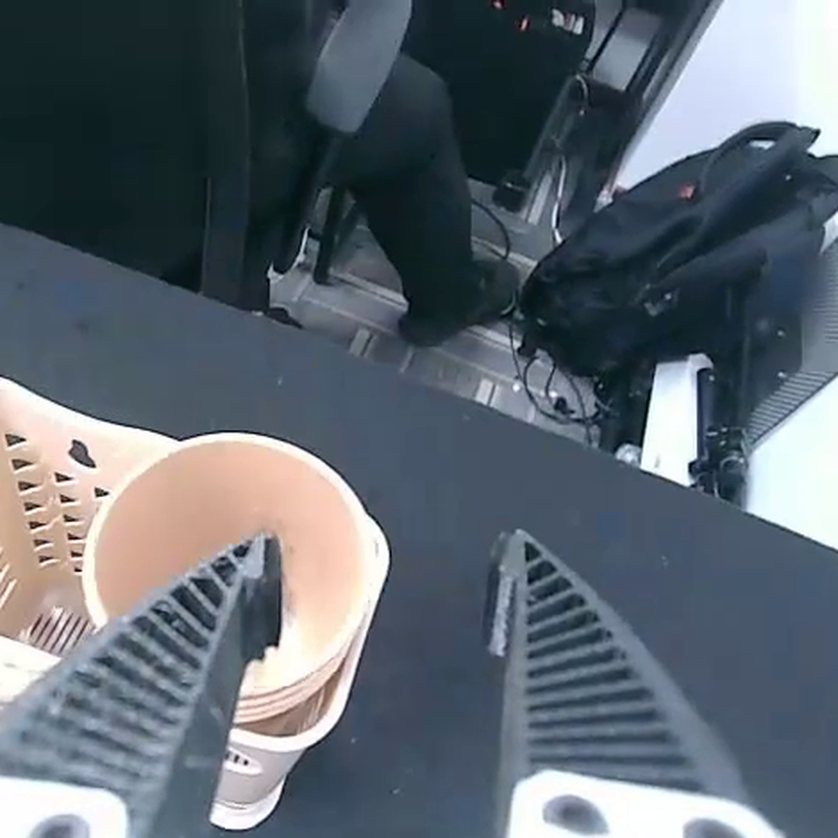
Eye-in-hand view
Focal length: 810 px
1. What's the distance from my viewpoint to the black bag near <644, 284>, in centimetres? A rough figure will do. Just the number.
123
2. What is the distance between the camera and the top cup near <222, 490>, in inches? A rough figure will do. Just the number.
9
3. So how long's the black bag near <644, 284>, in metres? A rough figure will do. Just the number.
0.48
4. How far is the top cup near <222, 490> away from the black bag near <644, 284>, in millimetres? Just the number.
1143
